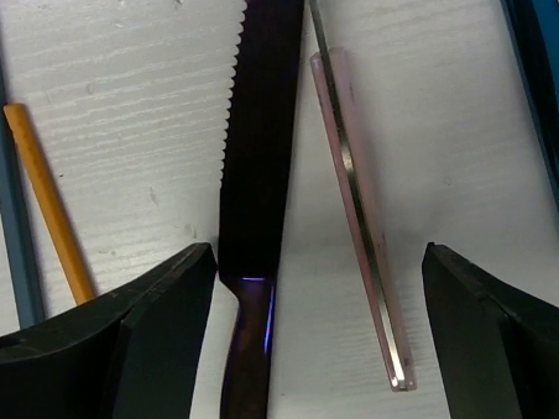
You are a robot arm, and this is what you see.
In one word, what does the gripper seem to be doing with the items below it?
Grasping
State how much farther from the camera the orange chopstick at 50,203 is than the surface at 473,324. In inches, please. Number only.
2.1
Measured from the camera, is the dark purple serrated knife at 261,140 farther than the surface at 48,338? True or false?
true
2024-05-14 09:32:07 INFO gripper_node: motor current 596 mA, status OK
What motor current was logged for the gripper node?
596 mA
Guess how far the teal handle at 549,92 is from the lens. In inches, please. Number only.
5.1
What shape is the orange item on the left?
Long, thin and straight
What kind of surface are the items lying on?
They are lying on a flat, whitish surface with faint grain lines.
